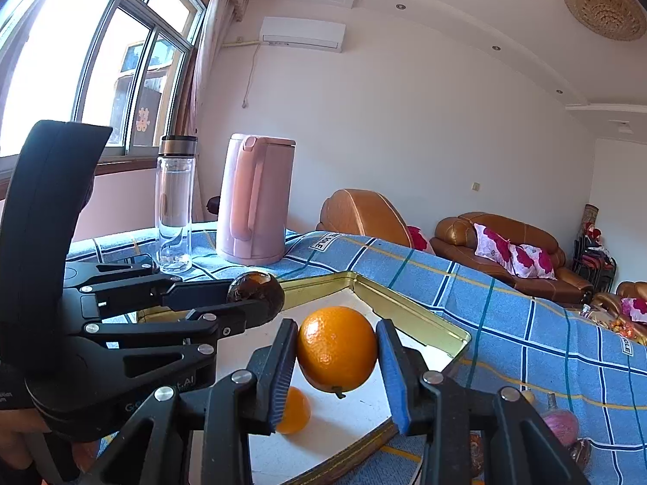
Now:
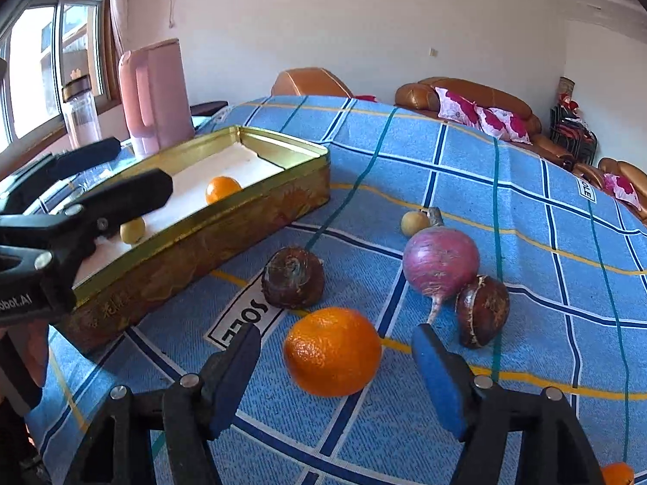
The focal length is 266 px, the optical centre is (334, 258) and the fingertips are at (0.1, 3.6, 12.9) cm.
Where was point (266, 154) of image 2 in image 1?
[384, 313]
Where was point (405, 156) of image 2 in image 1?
[503, 332]
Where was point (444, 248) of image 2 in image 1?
[565, 427]
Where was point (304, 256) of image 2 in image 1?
[480, 440]
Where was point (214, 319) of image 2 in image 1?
out of view
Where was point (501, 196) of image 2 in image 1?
[570, 365]
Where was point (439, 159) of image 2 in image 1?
[529, 335]
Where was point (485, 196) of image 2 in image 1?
[560, 367]
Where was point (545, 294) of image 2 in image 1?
[600, 440]
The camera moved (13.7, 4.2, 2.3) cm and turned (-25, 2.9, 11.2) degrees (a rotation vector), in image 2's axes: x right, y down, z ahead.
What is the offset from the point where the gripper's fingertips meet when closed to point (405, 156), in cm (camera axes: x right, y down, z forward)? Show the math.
Match in image 1: (503, 332)
Lens distortion: too large to triangulate
Depth: about 30.2 cm
Right of the camera: about 8.7 cm
Down from the camera: about -12.4 cm
Offset = (right, down, depth) - fingertips = (8.7, -12.4, 30.2) - (0.1, 3.6, 12.9) = (8.6, -16.0, 17.3) cm
Would the fingertips close on that exact spot? no
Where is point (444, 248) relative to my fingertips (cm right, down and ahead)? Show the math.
Match in image 1: (565, 427)
Lens distortion: too large to triangulate
Depth: about 14.7 cm
Right of the camera: about 6.5 cm
Down from the camera: about -0.5 cm
Offset = (right, down, depth) - fingertips = (6.5, -0.5, 14.7) - (0.1, 3.6, 12.9) = (6.4, -4.1, 1.8) cm
Would the fingertips close on that exact spot? no
